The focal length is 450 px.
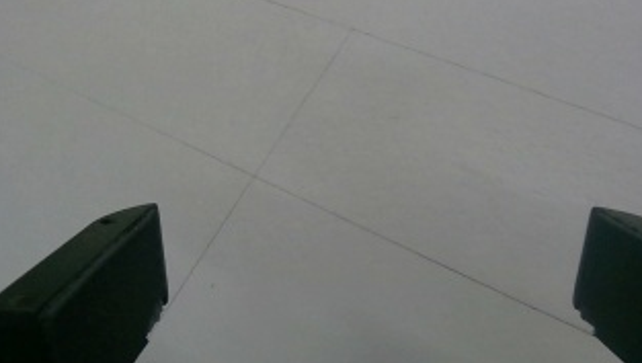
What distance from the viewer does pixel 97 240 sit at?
0.241 ft

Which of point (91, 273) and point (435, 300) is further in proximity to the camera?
point (435, 300)

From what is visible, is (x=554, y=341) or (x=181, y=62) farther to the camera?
(x=181, y=62)

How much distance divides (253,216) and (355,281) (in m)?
0.051

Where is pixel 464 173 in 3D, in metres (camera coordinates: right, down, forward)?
(0.061, -0.003, 0.187)

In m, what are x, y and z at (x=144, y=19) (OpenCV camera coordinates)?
(-0.095, -0.087, 0.244)

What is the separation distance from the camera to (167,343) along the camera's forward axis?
6.55 inches

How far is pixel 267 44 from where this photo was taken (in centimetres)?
22.8

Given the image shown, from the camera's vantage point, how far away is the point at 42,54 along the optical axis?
0.239 meters

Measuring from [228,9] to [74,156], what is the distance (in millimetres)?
108

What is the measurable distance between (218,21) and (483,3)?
137 millimetres

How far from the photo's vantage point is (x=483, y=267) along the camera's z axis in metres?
0.169

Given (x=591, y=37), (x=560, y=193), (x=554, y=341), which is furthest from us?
(x=591, y=37)

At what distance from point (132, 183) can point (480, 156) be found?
15.3cm

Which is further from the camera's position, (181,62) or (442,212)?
(181,62)

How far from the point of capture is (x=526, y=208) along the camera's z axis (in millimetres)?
178

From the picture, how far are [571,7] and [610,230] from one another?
179 mm

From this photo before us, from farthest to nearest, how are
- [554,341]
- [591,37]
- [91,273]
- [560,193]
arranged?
[591,37]
[560,193]
[554,341]
[91,273]

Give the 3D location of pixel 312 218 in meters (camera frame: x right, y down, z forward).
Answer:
(-0.003, 0.015, 0.184)

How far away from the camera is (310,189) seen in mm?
190

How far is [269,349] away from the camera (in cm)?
16.2

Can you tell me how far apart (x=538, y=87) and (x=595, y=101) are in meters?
0.025

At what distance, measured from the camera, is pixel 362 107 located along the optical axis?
20.6 centimetres
